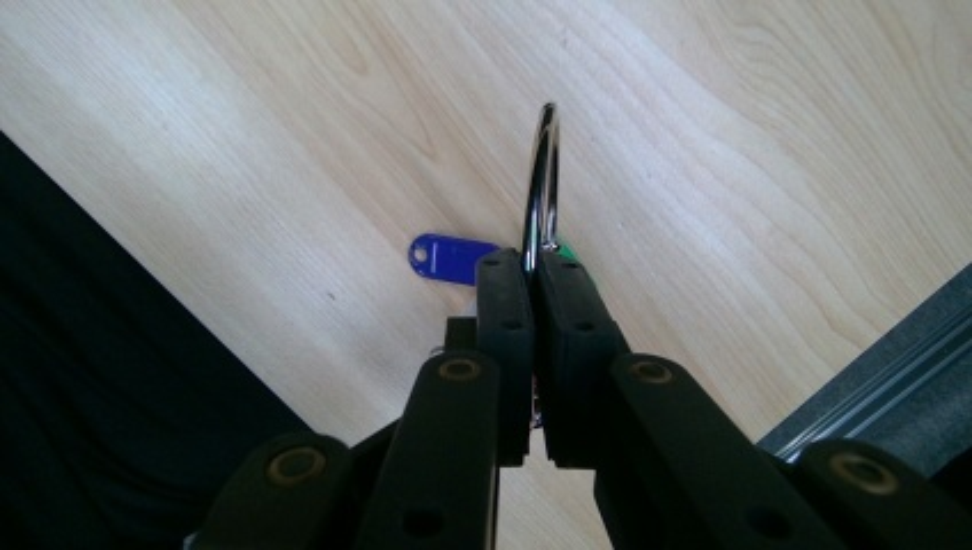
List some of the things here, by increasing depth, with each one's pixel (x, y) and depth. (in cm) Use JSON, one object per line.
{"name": "blue plastic key tag", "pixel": [455, 260], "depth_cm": 23.2}
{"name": "black cloth", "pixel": [122, 415], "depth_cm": 24.9}

